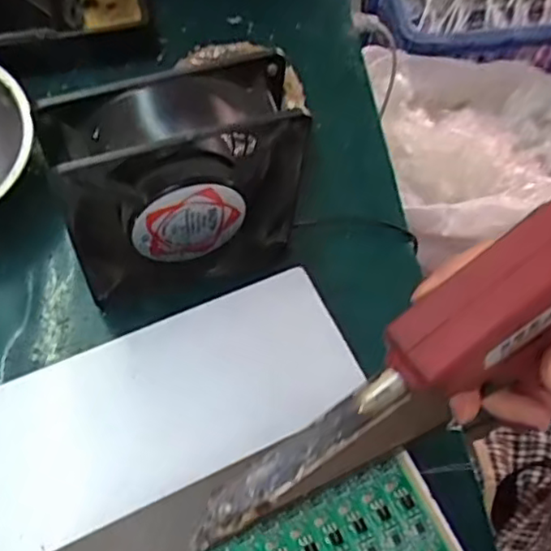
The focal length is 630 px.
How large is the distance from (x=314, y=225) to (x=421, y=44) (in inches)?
27.96

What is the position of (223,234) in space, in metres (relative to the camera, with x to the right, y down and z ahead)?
(-0.029, -0.019, 0.359)

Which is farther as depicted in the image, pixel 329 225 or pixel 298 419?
pixel 329 225

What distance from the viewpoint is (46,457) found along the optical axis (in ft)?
0.979

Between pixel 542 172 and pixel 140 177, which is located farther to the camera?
pixel 542 172

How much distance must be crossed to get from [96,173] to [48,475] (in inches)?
5.65

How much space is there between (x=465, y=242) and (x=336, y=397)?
1.845ft

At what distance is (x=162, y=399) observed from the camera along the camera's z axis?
1.048 ft

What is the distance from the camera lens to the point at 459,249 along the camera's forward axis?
85.1cm

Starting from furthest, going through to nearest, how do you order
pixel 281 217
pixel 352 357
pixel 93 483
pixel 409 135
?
1. pixel 409 135
2. pixel 281 217
3. pixel 352 357
4. pixel 93 483

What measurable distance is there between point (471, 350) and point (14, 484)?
8.76 inches

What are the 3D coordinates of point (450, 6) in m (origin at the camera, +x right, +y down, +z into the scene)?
(0.282, -0.415, 1.196)

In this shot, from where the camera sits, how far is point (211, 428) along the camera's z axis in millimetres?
316

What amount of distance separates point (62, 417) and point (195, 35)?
0.989 ft

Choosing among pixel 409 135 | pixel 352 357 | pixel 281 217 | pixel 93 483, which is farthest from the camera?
pixel 409 135

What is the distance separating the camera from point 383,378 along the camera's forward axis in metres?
0.215

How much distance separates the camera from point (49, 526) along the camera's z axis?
0.279 meters

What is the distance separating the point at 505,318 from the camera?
0.669 ft

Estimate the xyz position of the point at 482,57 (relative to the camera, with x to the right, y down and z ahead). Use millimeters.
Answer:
(306, -307, 1080)

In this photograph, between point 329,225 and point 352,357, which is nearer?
point 352,357

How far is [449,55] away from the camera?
3.481 ft

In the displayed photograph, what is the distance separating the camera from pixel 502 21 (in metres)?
1.226

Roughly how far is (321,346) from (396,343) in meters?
0.135
